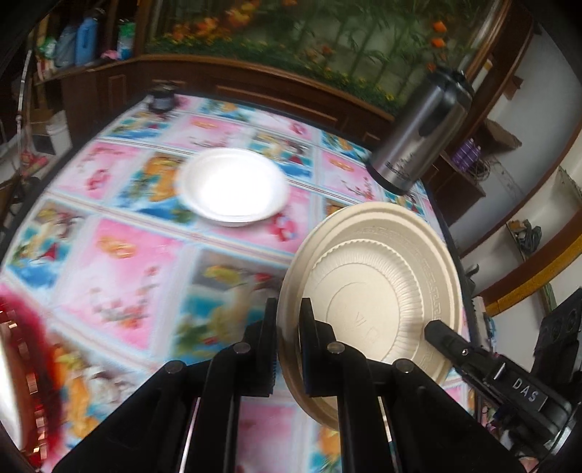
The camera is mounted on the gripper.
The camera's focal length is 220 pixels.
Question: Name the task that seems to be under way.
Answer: Picking up or placing a dish

Question: Give me the depth of the white bowl near column 233, row 189. Answer in a sentence.
Answer: The depth of the white bowl near column 233, row 189 is 28.5 cm.

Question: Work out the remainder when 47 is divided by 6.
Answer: 5

Question: So how far away from us is pixel column 249, row 78 in this picture? Answer in a sentence.
Answer: The camera is separated from pixel column 249, row 78 by 87.1 cm.

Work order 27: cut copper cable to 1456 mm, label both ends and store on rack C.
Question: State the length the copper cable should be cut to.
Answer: 1456 mm

Question: closer to camera: the beige ribbed plate near column 378, row 287 or the flowered tablecloth near column 120, row 262? Answer in a sentence.
Answer: For the beige ribbed plate near column 378, row 287 versus the flowered tablecloth near column 120, row 262, closer to the camera is the beige ribbed plate.

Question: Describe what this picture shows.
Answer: A black gripper holds a cream ribbed dish above a table with a colourful patterned cloth, where a white bowl and a steel flask stand.

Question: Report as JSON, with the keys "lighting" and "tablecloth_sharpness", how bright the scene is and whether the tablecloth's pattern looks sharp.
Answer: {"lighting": "bright", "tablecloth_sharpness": "partly blurred"}

